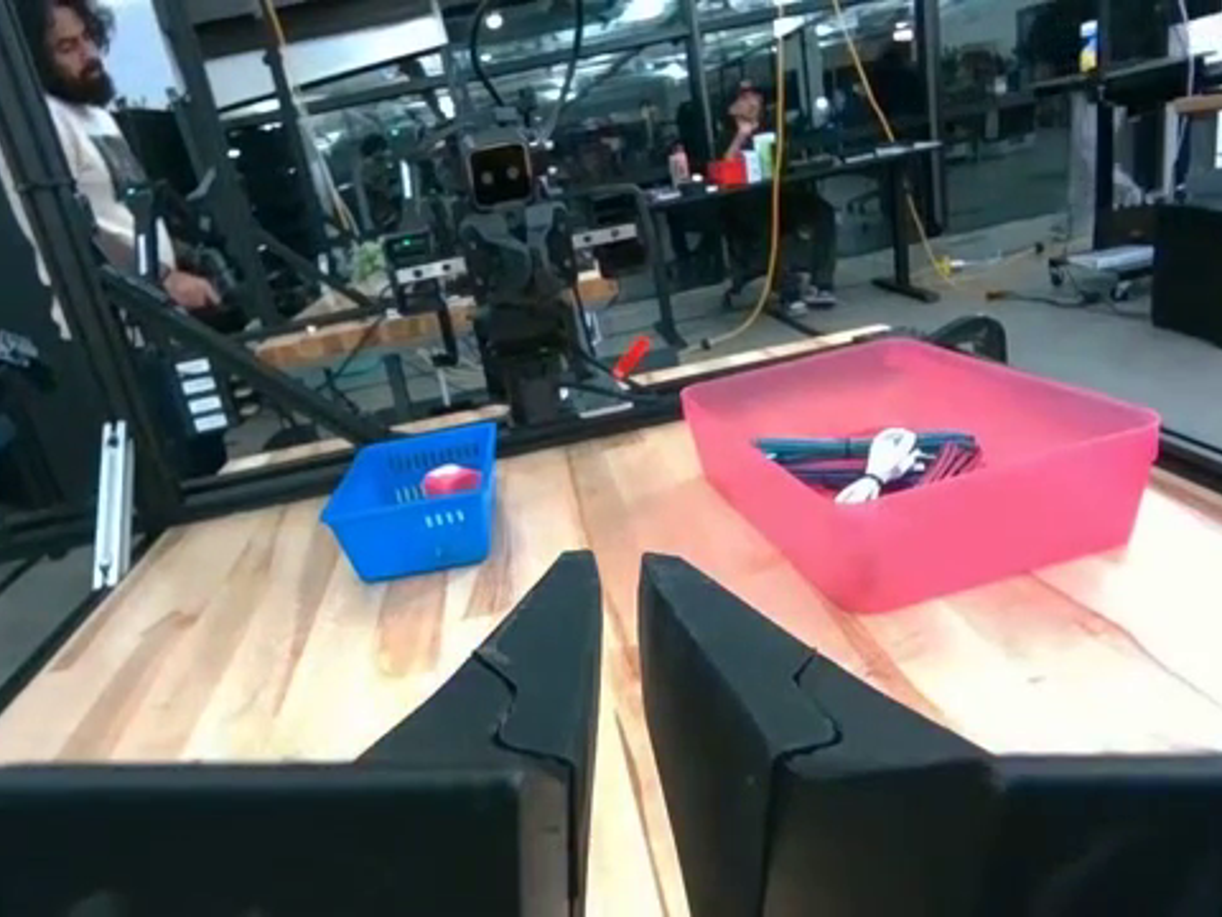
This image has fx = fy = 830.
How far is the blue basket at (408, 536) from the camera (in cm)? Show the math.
Actual span ≈ 11.0 cm
Edges: (325, 521), (492, 490)
Span in the image = sqrt((492 - 325)^2 + (521 - 490)^2) = 170 px
Depth = focal length * actual span / span in the image = 830 * 11.0 / 170 = 53.7 cm
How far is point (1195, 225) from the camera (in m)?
2.96
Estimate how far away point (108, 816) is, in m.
0.03
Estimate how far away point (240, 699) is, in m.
0.46
